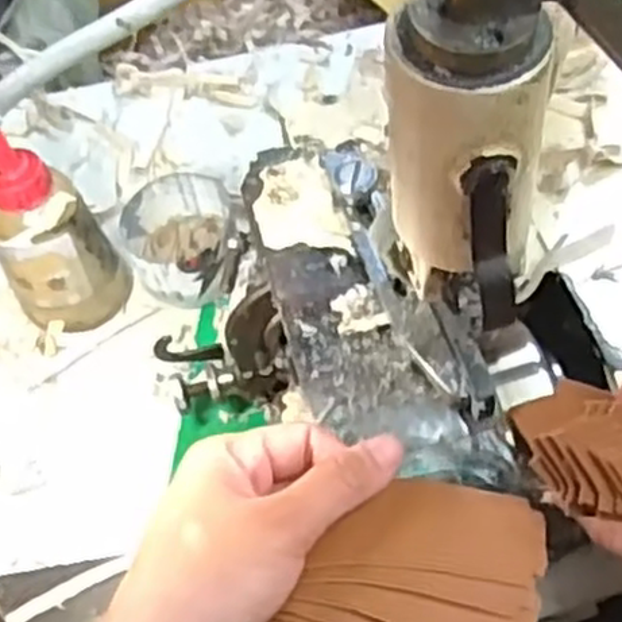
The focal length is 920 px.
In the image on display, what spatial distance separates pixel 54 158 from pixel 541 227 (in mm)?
378

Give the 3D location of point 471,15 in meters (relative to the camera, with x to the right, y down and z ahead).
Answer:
(0.044, -0.081, 0.250)

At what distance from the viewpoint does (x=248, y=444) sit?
0.344 meters

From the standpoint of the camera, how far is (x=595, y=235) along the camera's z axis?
41.0 centimetres

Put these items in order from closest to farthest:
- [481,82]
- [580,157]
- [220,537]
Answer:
[481,82], [220,537], [580,157]

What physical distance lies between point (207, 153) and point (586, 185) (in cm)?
30.4

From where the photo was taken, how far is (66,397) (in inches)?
21.87

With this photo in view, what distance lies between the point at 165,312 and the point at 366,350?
209 mm

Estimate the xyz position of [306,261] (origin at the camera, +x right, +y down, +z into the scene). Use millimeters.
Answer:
(-1, -23, 423)

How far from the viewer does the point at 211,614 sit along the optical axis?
0.298m

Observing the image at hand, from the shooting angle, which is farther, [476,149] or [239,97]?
[239,97]

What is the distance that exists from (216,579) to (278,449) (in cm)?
6.1

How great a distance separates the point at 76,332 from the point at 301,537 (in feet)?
0.981

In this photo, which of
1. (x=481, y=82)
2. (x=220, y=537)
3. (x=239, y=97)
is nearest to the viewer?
(x=481, y=82)

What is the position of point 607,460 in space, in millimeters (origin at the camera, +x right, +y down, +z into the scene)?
(103, 52, 310)

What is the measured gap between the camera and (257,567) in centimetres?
30.4

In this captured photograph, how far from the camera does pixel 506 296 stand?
303 millimetres

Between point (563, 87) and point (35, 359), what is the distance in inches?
13.52

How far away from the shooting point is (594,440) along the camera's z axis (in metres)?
0.312

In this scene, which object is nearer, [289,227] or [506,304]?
[506,304]

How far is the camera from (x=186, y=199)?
590 millimetres

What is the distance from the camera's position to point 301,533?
0.313 meters

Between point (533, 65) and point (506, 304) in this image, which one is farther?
point (506, 304)
